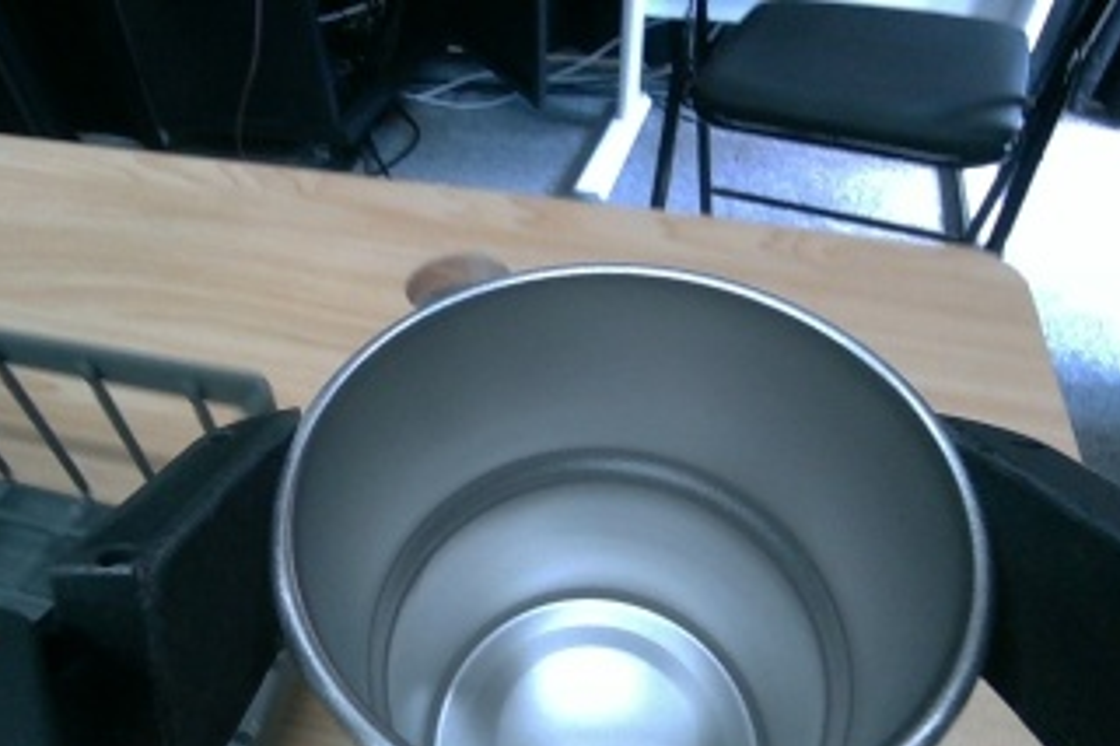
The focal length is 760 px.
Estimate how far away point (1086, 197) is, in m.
1.522
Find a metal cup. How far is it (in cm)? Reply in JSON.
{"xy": [631, 544], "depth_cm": 12.7}
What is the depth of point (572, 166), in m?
1.672
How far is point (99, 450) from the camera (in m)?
0.286
